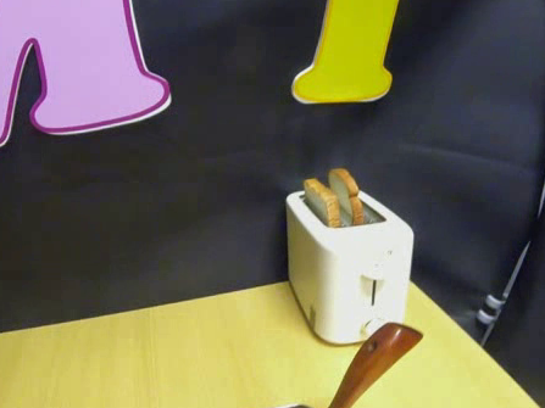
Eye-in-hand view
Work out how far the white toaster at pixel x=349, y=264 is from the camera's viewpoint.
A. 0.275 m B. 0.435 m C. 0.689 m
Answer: B
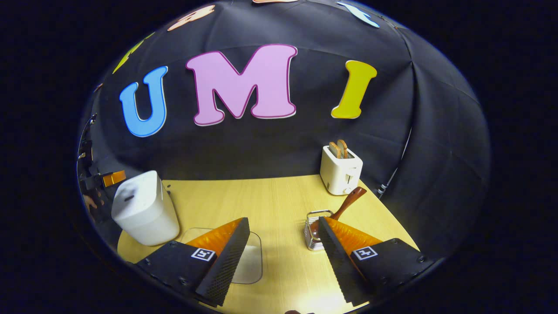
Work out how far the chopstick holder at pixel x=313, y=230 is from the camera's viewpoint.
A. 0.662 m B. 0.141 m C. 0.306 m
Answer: C
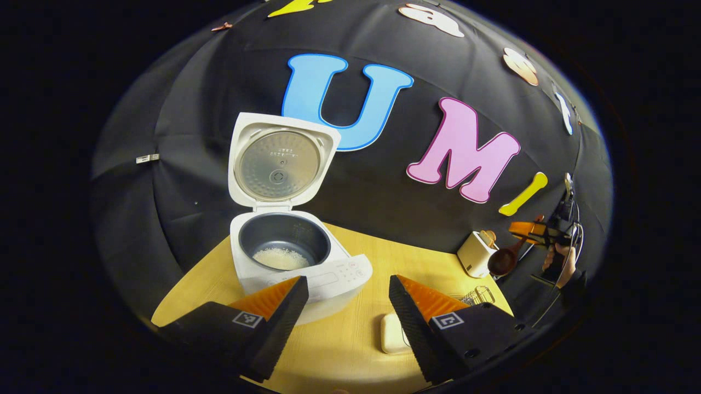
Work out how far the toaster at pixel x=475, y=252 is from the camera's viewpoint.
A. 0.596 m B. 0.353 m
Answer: A
